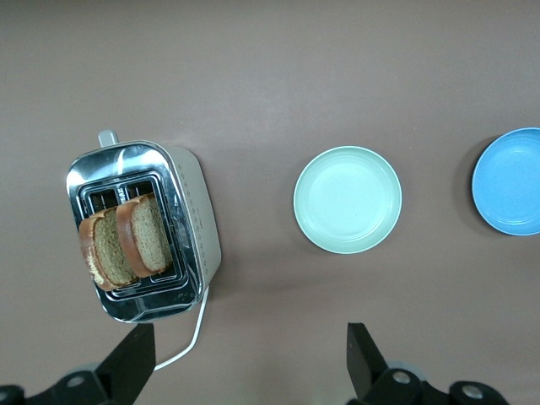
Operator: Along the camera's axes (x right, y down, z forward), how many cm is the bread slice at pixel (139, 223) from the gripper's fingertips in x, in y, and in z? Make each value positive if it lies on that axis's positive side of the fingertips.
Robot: [-16.0, -4.0, 25.2]
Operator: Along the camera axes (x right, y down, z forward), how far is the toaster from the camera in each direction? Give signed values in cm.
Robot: [-21.9, -3.9, 43.2]
